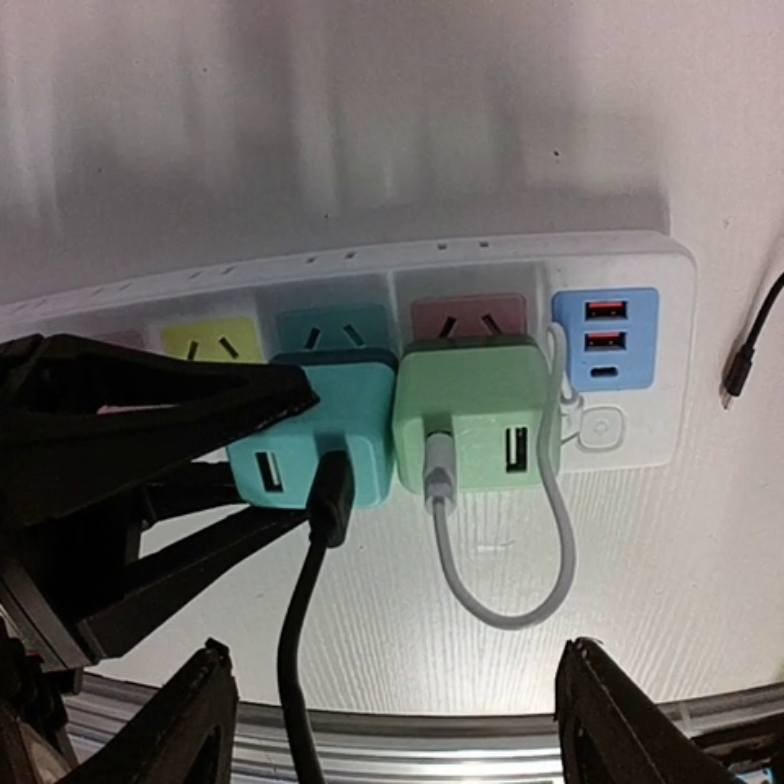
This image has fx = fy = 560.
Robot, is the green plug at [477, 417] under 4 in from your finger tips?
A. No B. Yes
B
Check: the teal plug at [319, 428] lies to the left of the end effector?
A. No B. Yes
B
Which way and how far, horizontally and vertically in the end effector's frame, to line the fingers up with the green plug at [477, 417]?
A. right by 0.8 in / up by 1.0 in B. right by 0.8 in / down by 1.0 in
A
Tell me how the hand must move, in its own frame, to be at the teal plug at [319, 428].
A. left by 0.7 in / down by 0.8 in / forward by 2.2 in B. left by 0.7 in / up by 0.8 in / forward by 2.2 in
B
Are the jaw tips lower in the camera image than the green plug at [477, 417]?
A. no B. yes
B
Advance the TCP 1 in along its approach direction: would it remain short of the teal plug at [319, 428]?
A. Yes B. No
A
